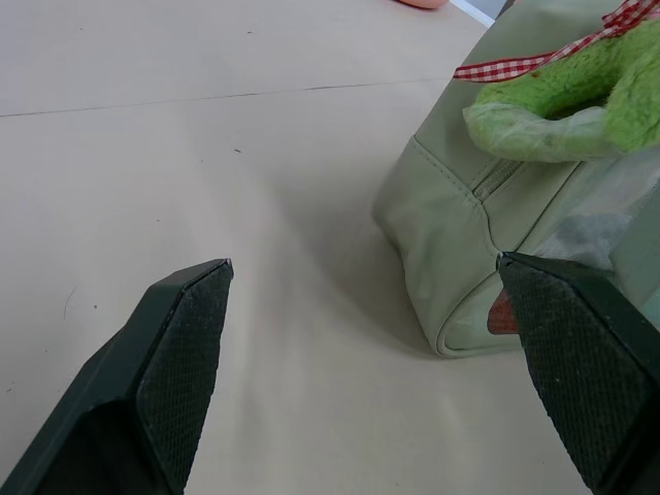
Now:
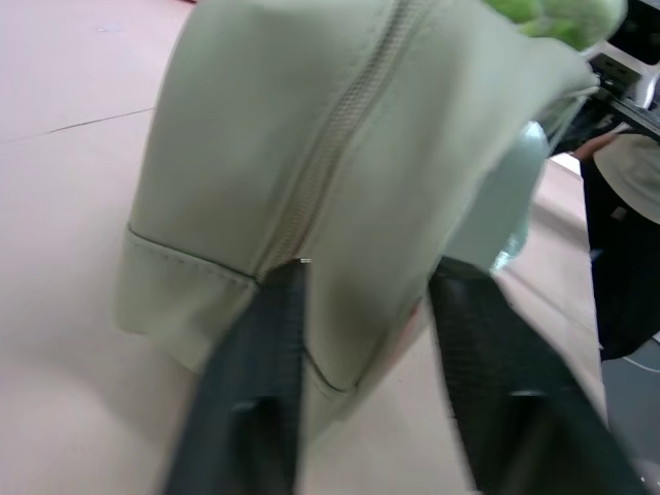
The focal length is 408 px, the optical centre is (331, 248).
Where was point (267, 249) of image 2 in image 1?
[495, 172]
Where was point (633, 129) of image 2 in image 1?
out of view
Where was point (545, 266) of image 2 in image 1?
out of view
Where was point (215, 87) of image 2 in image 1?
[490, 61]
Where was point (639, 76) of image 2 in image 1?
out of view
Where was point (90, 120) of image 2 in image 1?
[325, 88]
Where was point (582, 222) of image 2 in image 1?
out of view
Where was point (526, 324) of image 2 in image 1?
on the gripper
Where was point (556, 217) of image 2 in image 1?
out of view
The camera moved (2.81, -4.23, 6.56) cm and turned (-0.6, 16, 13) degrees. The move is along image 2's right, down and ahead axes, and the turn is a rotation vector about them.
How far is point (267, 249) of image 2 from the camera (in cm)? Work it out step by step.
Match in image 1: (495, 172)
Lens distortion: small
Corrected for the turn = (495, 172) rotated by (0.6, -16, -13) degrees = (354, 152)
Disparity in y = 152 - 249 = -97 px
Pixels from centre = 152 - 248 = -96 px
Depth = (focal length × move down - pixels from centre × move ahead) / disparity = (408 × (-4.23) - (-96) × 6.56) / (-97) = (-1725.84 - (-629.76)) / (-97) = -1096.08 / (-97) = 11.3 cm
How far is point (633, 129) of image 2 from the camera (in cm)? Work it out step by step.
Match in image 1: out of view, so can't triangulate
Estimated depth ≈ 26.3 cm
